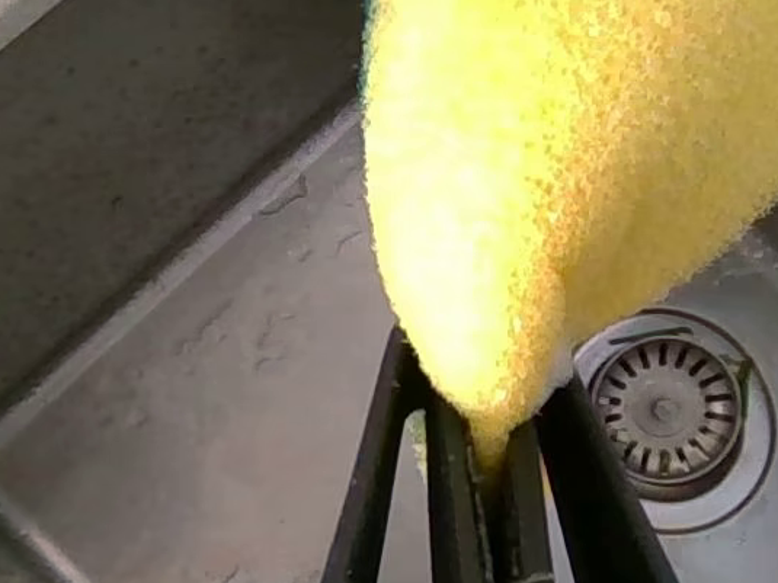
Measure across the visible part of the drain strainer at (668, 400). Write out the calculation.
True size ≈ 8.0 cm
Edge pixels: (638, 340), (705, 474)
Apparent size = √((705 - 638)² + (474 - 340)²) = 150 px
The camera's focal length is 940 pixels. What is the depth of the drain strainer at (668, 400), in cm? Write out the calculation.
Distance = focal length × true size / apparent size = 940 × 8.0 / 150 = 50.1 cm
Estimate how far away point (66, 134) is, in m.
0.35
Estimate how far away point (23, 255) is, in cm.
38.8
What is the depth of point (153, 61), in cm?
36.3
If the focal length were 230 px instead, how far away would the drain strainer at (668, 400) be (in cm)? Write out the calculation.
Distance = focal length × true size / apparent size = 230 × 8.0 / 150 = 12.3 cm
